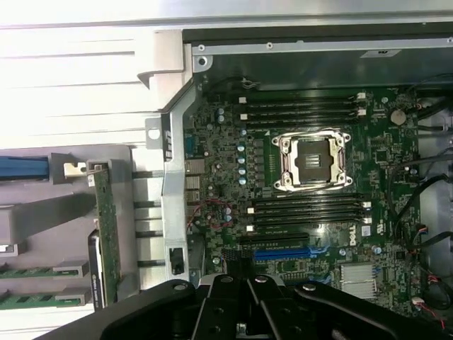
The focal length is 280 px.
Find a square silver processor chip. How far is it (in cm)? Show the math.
Pixel: (312, 156)
Opposite edges: (280, 161), (345, 158)
Size in the image = √((345 - 280)² + (161 - 158)²) = 65 px
Actual size ≈ 8.3 cm
Depth = focal length · actual size / size in the image = 280 · 8.3 / 65 = 35.8 cm
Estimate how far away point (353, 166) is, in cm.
35.9
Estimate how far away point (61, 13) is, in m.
0.36
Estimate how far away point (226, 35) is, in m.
0.20
